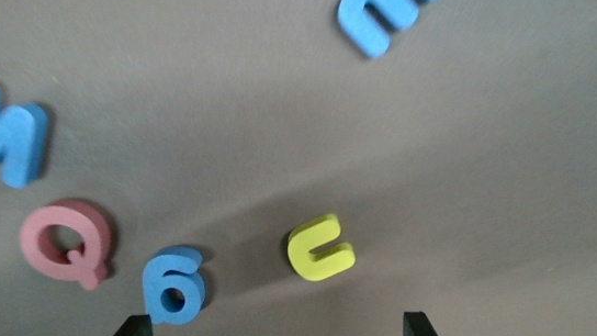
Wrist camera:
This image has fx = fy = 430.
What does the small yellow letter measure across? Answer: Somewhere near 0.022 m.
What depth does the camera see the small yellow letter at? Answer: Maybe 0.171 m.
